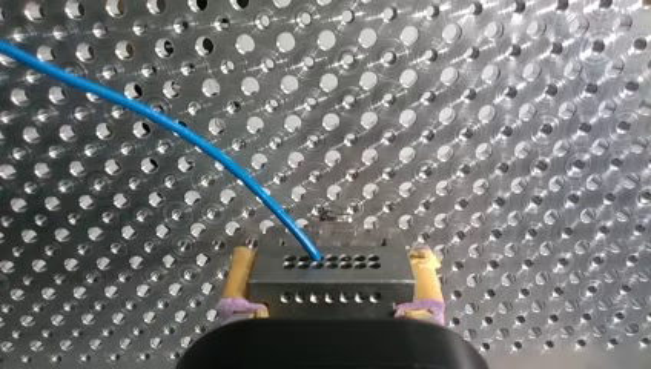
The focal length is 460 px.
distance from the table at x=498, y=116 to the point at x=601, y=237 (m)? 0.098 m.
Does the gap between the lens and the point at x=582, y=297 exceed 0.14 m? Yes.
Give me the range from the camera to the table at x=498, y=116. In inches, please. 9.5 in.
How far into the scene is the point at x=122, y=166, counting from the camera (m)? 0.256 m.
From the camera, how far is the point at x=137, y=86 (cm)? 24.1 cm.
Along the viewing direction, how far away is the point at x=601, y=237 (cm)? 26.8 cm.
